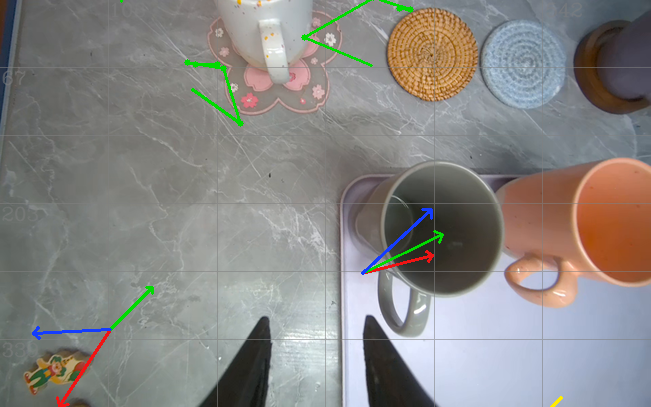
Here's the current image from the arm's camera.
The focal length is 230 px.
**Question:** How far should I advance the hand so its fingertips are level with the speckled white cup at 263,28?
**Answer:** ~0.157 meters

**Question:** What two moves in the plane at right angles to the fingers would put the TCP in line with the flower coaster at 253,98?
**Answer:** 0.069 meters left and 0.067 meters up

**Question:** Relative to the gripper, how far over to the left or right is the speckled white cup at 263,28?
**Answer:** 0.039 meters left

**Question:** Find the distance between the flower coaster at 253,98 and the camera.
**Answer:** ~0.262 meters

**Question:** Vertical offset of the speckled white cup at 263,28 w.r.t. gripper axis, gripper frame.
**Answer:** 0.120 meters up

